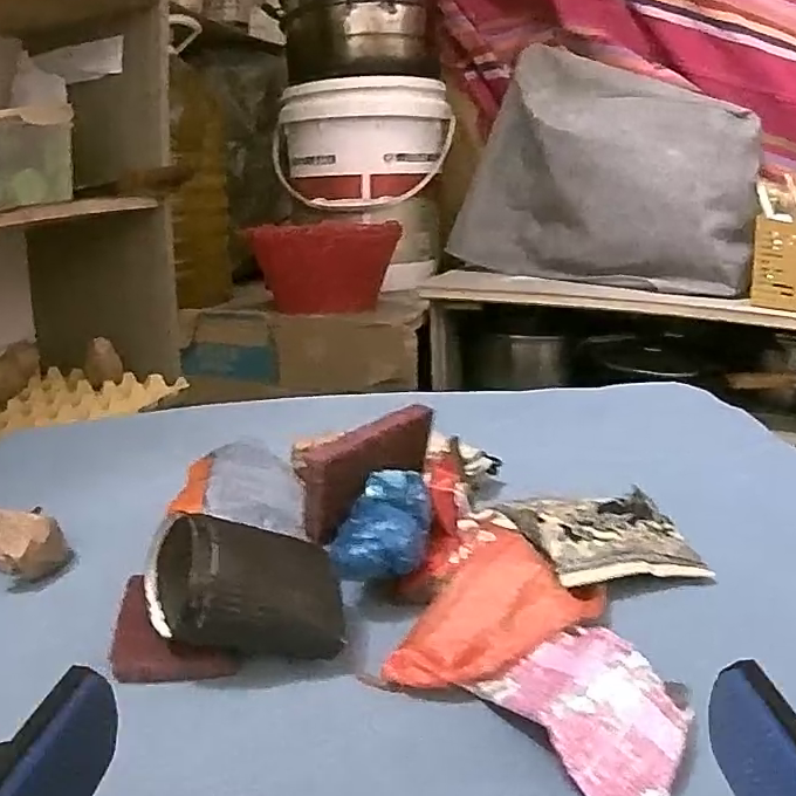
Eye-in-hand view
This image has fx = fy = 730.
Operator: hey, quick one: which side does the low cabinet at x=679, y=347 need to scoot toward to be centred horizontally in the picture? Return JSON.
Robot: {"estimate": "left"}
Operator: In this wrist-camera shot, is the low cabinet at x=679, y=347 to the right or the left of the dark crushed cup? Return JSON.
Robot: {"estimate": "right"}
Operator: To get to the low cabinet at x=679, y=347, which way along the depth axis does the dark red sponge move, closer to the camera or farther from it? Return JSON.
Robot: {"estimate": "farther"}
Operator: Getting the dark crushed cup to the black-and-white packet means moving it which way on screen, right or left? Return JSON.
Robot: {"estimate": "right"}
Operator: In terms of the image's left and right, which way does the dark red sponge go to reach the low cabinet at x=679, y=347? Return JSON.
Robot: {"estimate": "right"}
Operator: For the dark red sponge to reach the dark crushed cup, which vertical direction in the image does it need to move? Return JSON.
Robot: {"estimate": "down"}
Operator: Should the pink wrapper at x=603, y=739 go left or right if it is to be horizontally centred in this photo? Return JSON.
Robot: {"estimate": "left"}
